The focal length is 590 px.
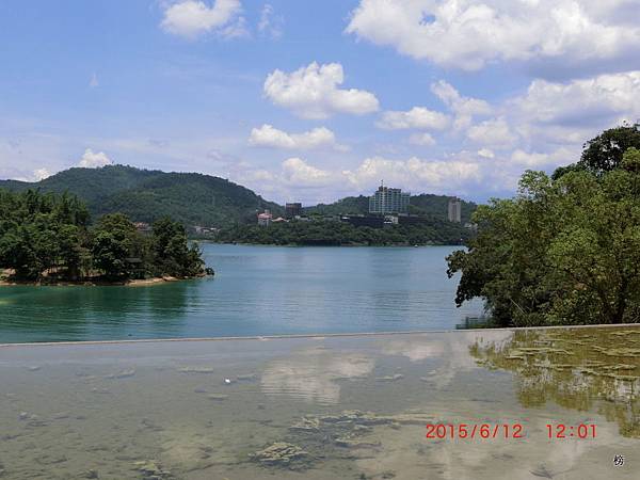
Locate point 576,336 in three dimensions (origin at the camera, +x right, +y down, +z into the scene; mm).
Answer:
(3332, 1254, 7672)

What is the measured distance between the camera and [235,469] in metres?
3.33

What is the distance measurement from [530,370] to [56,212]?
63.2 meters

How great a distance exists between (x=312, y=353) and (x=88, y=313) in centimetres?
3198

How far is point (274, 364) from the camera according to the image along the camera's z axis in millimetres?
5941

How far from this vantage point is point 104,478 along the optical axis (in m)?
3.21

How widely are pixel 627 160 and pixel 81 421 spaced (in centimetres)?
1250

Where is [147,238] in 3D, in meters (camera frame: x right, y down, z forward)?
(-16.60, -0.15, 56.94)

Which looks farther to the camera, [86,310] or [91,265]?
[91,265]

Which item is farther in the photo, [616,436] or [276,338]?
[276,338]

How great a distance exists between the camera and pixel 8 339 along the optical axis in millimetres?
25812

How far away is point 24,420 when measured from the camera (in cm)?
419

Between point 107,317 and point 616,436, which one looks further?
point 107,317

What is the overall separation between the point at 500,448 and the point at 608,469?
61 centimetres

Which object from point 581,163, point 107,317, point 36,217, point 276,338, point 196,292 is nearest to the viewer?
point 276,338

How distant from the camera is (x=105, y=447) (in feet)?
12.1

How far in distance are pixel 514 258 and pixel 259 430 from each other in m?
11.8

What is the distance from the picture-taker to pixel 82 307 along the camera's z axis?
3775 centimetres

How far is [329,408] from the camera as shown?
179 inches

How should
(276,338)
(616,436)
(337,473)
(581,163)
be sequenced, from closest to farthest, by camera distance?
(337,473) → (616,436) → (276,338) → (581,163)

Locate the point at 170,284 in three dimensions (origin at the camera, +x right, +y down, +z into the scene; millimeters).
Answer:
(-13715, 4051, 54062)

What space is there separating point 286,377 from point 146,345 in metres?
2.30

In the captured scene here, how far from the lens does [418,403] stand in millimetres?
4641
